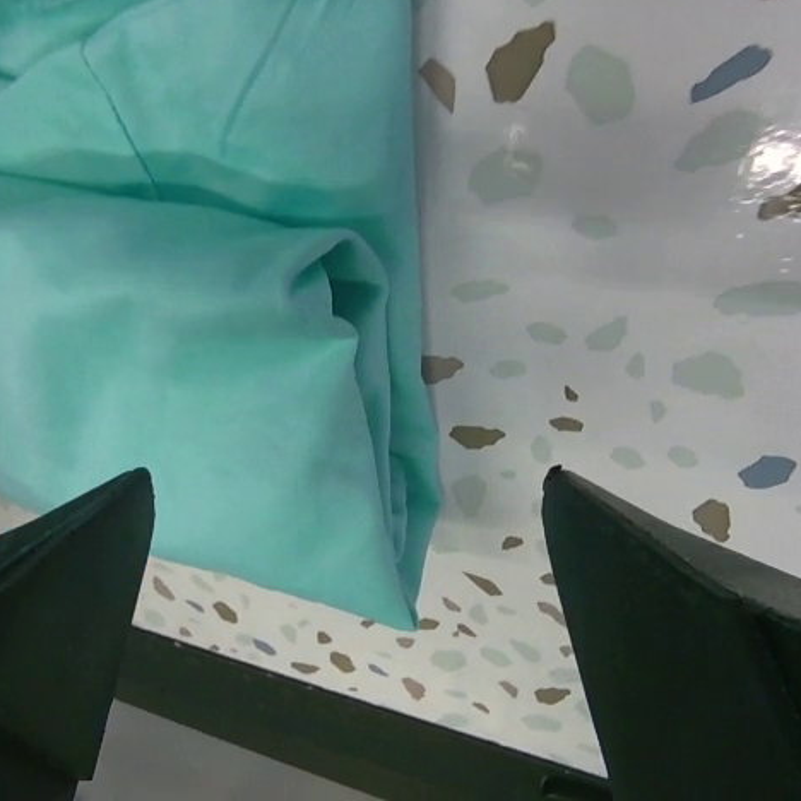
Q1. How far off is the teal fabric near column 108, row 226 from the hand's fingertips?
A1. About 10.0 cm.

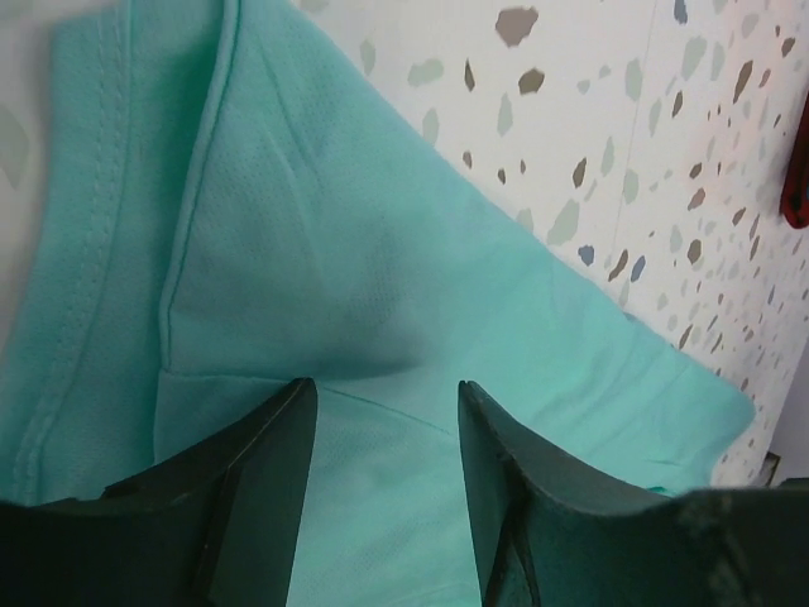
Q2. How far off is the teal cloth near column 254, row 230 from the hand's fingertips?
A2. About 5.9 cm.

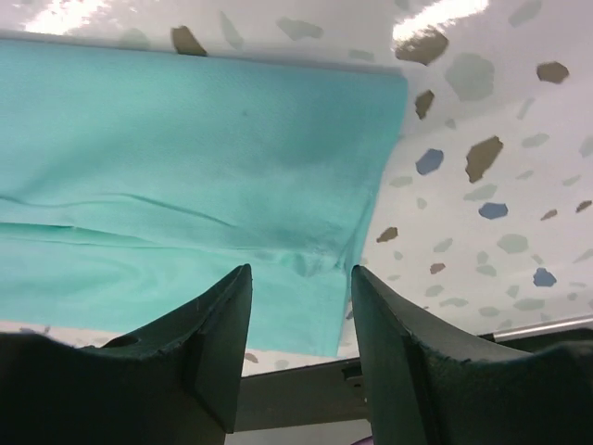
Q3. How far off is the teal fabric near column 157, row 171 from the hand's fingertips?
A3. About 10.2 cm.

